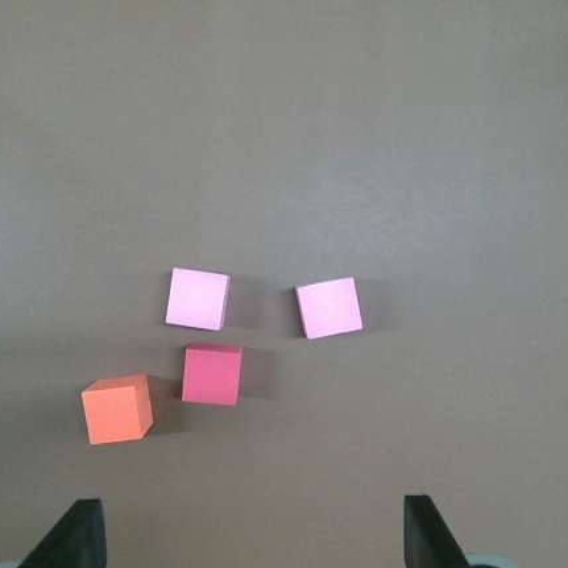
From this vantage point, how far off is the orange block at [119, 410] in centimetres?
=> 56.7 cm
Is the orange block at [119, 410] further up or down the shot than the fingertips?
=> up
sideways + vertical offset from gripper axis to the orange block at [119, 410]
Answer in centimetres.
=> 17.4 cm to the left, then 8.9 cm down
